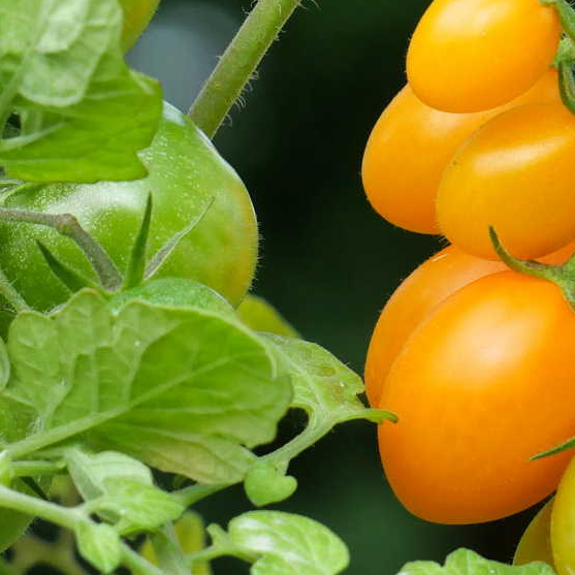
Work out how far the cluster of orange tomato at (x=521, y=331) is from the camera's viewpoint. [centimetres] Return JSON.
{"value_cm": 35.7}
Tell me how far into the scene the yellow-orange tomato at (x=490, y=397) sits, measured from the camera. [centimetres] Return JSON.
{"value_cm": 35.7}
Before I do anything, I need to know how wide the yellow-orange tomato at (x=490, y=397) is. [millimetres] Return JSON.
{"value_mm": 37}
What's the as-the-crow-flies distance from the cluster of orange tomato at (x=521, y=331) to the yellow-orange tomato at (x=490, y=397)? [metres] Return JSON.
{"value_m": 0.013}
